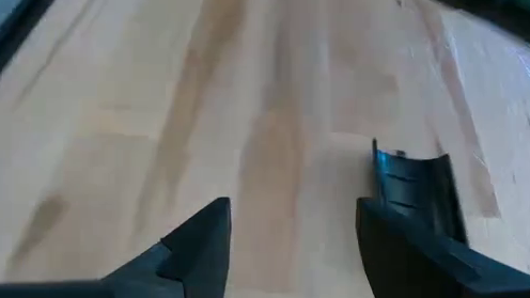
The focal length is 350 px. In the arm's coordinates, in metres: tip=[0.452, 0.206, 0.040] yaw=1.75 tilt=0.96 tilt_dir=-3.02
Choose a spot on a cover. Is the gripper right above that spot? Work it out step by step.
Cover: at (415, 179)
Where the gripper would land: (283, 260)
Gap right in the picture ≈ 0.066 m
Gap up in the picture ≈ 0.041 m
Picture right, in the arm's axes = (cos(yaw), sin(yaw)) = (cos(1.75), sin(1.75)) = (-0.178, 0.984)
Picture up, in the arm's axes = (-sin(yaw), cos(yaw)) = (-0.984, -0.178)
Move = gap right * picture right + gap up * picture up = 0.066 * (-0.178, 0.984) + 0.041 * (-0.984, -0.178) = (-0.052, 0.058) m
Goal = tip + move = (0.452, 0.206) + (-0.052, 0.058) = (0.400, 0.264) m
Length of the move = sqrt((-0.052)^2 + 0.058^2) = 0.078 m
Lined up (within 0.02 m)? 0.078 >= 0.02, so no
